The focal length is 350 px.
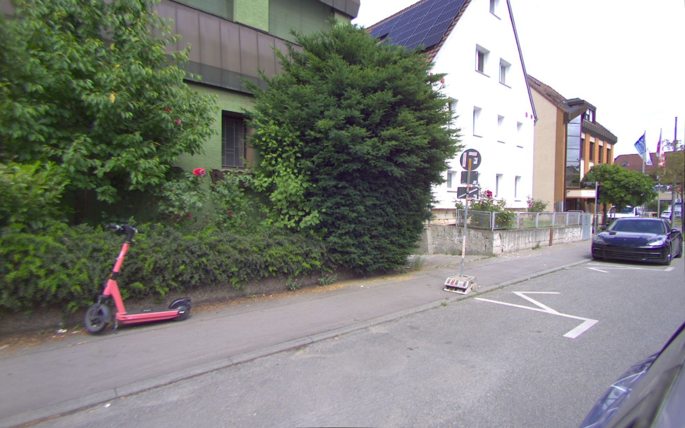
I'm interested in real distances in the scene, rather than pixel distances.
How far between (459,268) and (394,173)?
3.81m

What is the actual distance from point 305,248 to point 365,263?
1549mm

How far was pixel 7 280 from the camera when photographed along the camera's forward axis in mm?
3749

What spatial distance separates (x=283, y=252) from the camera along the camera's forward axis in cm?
602

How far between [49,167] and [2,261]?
5.13 feet

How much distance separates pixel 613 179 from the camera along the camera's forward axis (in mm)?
22719

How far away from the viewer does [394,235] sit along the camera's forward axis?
739 cm

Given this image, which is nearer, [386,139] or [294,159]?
[386,139]

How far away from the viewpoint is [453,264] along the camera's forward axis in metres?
9.43

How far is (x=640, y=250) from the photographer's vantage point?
415 inches

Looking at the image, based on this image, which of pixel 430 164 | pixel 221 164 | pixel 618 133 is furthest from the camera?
pixel 618 133

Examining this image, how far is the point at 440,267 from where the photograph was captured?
8.88 meters

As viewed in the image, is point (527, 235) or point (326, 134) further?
point (527, 235)

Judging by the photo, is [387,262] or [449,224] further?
[449,224]

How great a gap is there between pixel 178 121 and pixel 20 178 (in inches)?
93.4

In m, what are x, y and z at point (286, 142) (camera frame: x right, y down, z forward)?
(-0.91, -1.15, 6.28)

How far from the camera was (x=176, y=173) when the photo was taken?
20.3ft

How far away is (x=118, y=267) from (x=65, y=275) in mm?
691

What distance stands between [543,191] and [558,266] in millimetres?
17057

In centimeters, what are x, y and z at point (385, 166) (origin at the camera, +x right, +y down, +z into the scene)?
(86, -76, 646)

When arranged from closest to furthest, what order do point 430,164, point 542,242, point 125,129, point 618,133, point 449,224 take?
point 125,129, point 430,164, point 449,224, point 542,242, point 618,133

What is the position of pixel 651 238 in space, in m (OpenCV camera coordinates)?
(9.34, 0.81, 10.56)

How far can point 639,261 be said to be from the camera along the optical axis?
35.7 feet
